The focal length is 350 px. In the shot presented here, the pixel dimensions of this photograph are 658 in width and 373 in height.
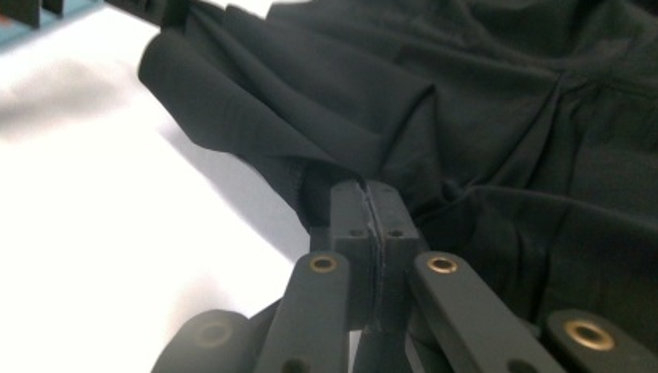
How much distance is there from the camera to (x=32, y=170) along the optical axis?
0.201m

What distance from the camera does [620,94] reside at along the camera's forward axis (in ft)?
0.567

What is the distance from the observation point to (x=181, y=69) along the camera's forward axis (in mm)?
165

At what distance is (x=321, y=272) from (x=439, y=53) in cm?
17.8

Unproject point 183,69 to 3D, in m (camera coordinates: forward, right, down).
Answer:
(0.165, -0.070, -0.056)

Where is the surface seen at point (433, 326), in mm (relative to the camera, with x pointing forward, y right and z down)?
(61, 19, 25)

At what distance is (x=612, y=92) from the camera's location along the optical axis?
0.570 feet

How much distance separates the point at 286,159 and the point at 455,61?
0.413 ft

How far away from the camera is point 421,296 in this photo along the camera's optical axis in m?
0.065

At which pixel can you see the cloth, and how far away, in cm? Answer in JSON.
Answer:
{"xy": [487, 100], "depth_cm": 18.2}

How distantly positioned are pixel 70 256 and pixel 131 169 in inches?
2.10

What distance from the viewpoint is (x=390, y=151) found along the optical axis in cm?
15.4

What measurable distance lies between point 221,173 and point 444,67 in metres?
0.139

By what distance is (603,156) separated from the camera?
16.1cm

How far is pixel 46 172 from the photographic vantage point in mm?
199

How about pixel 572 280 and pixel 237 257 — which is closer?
pixel 572 280

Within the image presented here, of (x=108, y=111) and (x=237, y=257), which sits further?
(x=108, y=111)

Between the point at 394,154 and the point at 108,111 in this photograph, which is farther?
the point at 108,111
